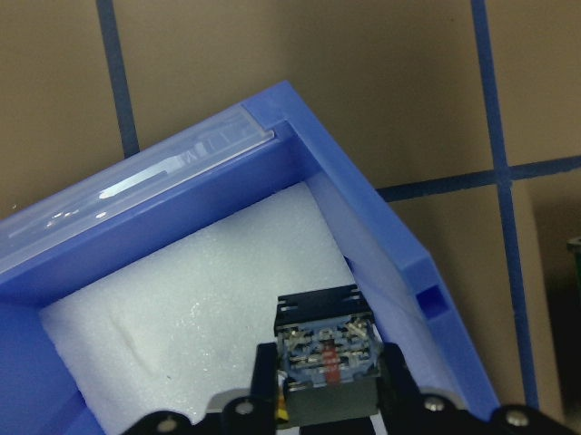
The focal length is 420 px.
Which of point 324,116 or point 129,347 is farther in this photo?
point 324,116

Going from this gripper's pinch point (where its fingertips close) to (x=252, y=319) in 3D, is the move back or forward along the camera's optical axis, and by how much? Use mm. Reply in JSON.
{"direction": "forward", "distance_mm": 89}

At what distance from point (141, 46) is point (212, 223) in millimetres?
122

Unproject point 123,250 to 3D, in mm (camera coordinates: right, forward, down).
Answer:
(-92, 229, 17)

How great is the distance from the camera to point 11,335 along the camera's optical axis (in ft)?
0.708

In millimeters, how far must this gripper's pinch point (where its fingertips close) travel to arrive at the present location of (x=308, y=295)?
29

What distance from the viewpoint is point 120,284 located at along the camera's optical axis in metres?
0.244

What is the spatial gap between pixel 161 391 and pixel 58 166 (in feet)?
0.500

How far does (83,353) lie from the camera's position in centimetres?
24.3

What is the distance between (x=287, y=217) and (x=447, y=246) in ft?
0.376

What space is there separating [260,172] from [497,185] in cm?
16.8

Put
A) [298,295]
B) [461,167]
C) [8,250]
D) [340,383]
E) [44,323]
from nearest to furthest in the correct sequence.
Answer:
[340,383]
[298,295]
[8,250]
[44,323]
[461,167]

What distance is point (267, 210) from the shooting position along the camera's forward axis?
249mm

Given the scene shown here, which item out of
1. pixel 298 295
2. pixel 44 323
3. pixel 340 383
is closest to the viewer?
pixel 340 383

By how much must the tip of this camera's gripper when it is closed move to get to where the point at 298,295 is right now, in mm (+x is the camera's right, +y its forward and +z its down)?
(-10, 13, -26)

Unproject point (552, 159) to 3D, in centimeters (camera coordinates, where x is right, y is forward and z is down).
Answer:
(17.8, 28.8, -4.1)

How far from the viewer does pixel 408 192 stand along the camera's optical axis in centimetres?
28.1

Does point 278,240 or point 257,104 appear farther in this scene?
point 278,240

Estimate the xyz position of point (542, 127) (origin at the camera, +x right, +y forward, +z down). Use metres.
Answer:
(0.170, 0.286, -0.063)

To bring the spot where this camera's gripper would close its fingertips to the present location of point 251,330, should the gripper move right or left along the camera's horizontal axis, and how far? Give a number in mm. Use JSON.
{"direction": "left", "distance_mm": 37}

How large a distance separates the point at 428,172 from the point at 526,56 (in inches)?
4.07

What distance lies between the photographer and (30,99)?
26.0 cm

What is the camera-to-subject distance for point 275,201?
24.9 cm

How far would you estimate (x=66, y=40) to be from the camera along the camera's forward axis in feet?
0.855

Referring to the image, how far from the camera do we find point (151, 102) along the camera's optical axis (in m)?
0.266

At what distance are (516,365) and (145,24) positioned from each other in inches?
13.20

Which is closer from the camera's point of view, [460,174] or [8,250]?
[8,250]
